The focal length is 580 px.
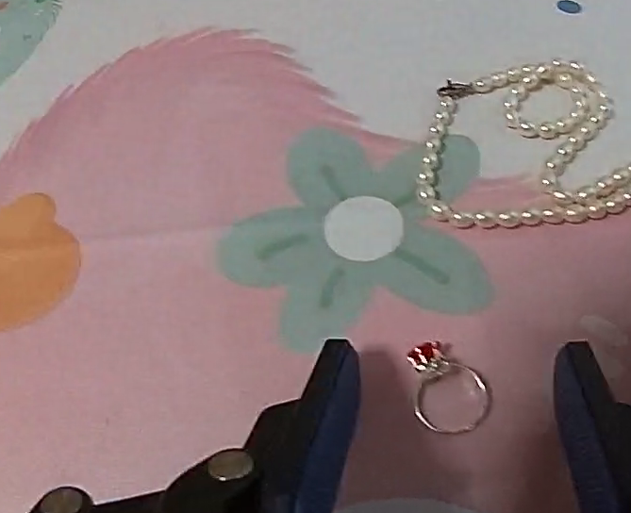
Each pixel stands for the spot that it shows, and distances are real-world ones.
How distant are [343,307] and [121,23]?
170 mm

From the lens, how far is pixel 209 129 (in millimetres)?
184

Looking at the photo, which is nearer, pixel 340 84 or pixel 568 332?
pixel 568 332

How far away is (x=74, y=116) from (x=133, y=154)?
38 millimetres

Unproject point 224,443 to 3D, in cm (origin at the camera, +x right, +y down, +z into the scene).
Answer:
(-2.2, 4.2, 12.8)

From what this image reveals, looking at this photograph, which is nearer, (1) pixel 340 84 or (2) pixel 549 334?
(2) pixel 549 334

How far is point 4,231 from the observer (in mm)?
172

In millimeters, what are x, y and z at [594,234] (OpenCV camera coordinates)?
(75, -5, 144)

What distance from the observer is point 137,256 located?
16.0 centimetres

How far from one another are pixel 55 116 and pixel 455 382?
0.17 m

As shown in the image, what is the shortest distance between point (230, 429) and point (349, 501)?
32 millimetres

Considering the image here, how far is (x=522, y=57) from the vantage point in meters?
0.19

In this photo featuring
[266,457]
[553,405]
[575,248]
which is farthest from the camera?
[575,248]

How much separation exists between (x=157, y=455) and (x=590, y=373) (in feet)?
0.32

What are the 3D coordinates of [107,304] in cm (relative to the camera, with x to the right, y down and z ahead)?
(-5.8, 1.3, 15.3)

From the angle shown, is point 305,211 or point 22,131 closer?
point 305,211

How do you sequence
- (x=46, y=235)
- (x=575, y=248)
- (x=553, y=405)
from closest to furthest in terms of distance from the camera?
1. (x=553, y=405)
2. (x=575, y=248)
3. (x=46, y=235)

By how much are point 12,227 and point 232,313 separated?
0.284 ft

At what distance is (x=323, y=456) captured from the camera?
0.09 meters

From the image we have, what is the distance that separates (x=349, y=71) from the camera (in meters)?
0.19

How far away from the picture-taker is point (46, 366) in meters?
0.14

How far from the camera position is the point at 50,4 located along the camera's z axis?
0.827 ft

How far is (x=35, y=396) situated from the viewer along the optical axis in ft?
0.46
